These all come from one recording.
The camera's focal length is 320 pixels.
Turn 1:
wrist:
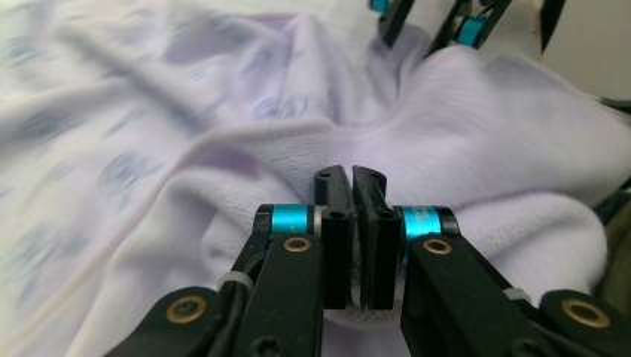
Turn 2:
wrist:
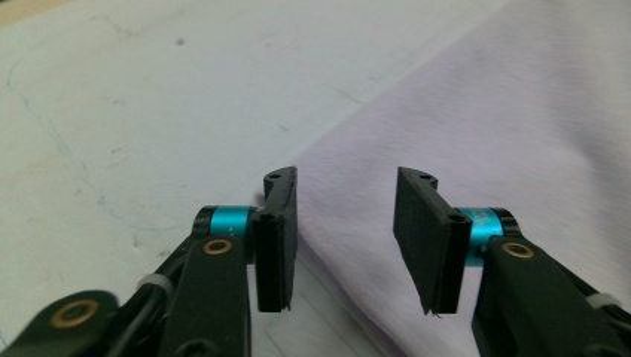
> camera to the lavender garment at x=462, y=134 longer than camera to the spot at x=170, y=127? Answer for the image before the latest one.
no
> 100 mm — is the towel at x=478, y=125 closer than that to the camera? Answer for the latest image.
no
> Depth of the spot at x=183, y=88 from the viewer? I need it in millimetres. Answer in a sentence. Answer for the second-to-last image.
The spot at x=183, y=88 sits 209 mm from the camera.
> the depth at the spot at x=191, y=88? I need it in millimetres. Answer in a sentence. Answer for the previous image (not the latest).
From the lens, the spot at x=191, y=88 is about 210 mm away.
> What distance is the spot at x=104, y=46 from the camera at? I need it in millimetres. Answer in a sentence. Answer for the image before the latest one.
The z-distance from the camera to the spot at x=104, y=46 is 226 mm.
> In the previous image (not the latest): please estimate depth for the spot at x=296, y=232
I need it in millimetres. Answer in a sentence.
Judging by eye, the spot at x=296, y=232 is 83 mm from the camera.
